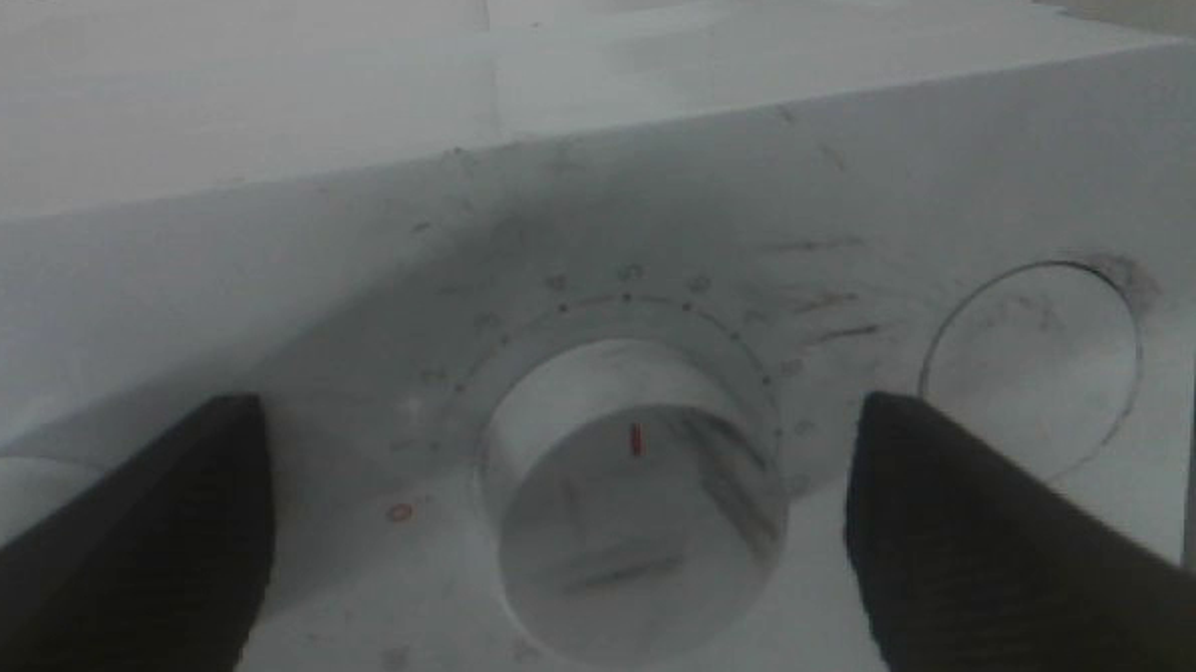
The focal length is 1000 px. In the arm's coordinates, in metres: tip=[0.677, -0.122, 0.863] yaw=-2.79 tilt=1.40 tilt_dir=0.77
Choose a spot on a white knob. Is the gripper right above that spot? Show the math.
White knob: pixel (635, 496)
Where the gripper would land: (554, 469)
Error right in the image ≈ 0.004 m
Error up in the image ≈ 0.001 m
Image right, in the arm's axes = (cos(yaw), sin(yaw)) = (cos(-2.79), sin(-2.79)) = (-0.939, -0.344)
Image up, in the arm's axes = (-sin(yaw), cos(yaw)) = (0.344, -0.939)
Move = error right · image right + error up · image up = 0.004 · (-0.939, -0.344) + 0.001 · (0.344, -0.939) = (-0.003, -0.002) m
New position = tip + move = (0.677, -0.122) + (-0.003, -0.002) = (0.674, -0.124) m
Distance to move = √((-0.003)² + (-0.002)²) = 0.004 m
Lined up (within 0.02 m)? 0.004 < 0.02, so yes
